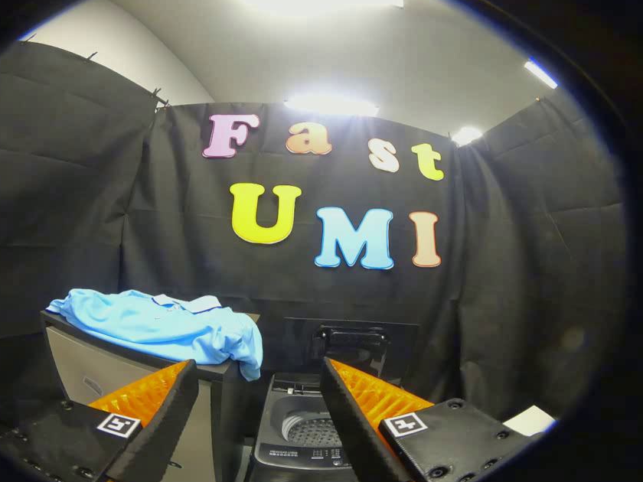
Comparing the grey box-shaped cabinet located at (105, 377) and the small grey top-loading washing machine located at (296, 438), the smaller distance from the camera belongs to the grey box-shaped cabinet.
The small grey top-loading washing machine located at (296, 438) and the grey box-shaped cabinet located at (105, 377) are 44.9 cm apart.
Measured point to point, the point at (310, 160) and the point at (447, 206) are 75.8 cm apart.
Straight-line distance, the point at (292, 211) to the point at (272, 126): 54.7 cm.
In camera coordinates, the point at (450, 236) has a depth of 117.3 cm.
